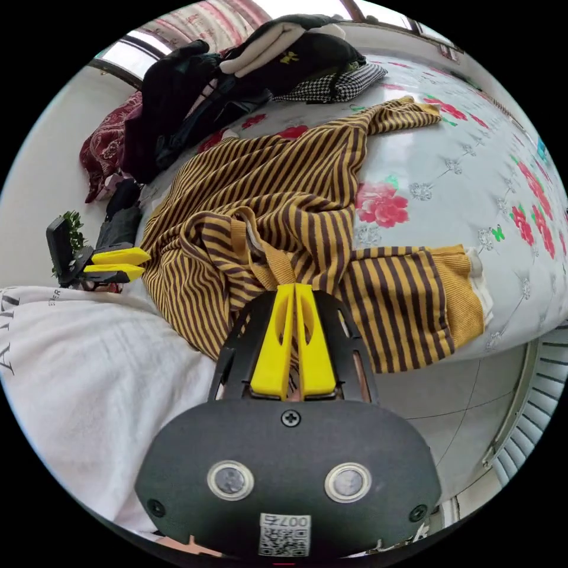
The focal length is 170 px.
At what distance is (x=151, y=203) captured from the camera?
15.25 inches

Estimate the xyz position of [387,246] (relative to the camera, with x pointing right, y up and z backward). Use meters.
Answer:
(0.098, 0.042, -0.138)

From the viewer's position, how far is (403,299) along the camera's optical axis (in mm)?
119

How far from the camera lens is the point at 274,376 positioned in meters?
0.063

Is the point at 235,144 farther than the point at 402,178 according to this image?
Yes

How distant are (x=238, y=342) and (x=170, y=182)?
1.783 feet

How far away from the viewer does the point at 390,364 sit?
0.409ft

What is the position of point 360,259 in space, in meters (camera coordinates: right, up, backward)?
(0.070, 0.029, -0.144)

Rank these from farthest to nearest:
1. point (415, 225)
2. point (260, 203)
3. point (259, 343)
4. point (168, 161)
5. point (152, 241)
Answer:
point (168, 161) > point (152, 241) > point (260, 203) > point (415, 225) > point (259, 343)

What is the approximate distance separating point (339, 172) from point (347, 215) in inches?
2.31

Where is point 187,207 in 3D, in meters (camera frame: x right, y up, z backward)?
(-0.168, 0.142, -0.235)

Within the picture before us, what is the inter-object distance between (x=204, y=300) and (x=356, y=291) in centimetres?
16.9

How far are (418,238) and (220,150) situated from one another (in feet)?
1.059

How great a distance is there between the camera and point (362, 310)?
13.5 cm

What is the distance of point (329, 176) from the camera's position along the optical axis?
16.2 centimetres

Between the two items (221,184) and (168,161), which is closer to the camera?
(221,184)

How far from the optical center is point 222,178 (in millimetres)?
214

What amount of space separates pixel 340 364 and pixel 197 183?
1.011ft

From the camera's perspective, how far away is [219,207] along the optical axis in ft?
0.699

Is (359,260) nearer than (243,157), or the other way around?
(359,260)

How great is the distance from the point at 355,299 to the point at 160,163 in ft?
2.388

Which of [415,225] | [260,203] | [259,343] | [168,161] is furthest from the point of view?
[168,161]

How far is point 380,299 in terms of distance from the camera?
0.423ft
